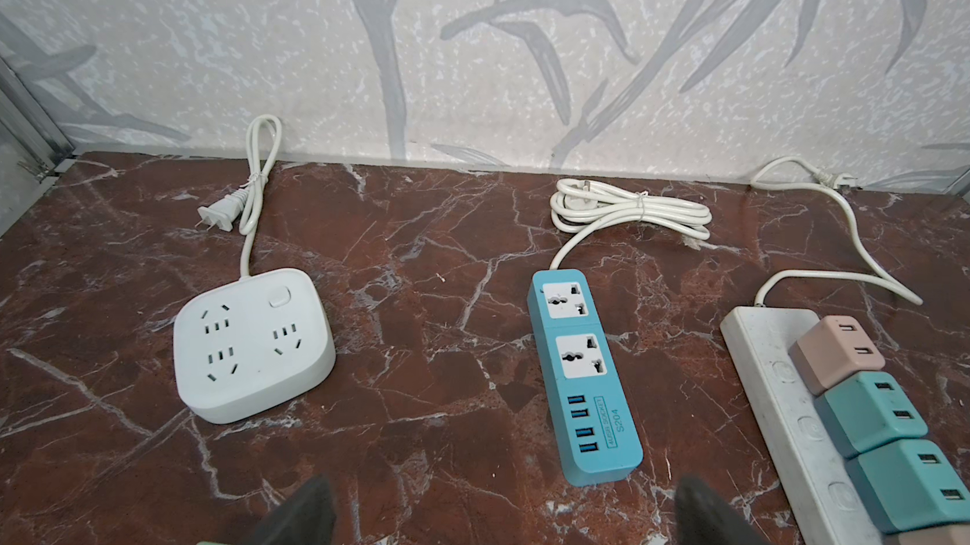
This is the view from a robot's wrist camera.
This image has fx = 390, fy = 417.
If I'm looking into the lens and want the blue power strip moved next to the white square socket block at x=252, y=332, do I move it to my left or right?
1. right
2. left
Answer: 1
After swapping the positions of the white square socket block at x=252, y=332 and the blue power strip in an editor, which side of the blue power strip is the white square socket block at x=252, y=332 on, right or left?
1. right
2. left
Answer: 1
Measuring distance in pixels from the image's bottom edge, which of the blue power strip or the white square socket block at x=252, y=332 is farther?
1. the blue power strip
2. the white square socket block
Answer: 2
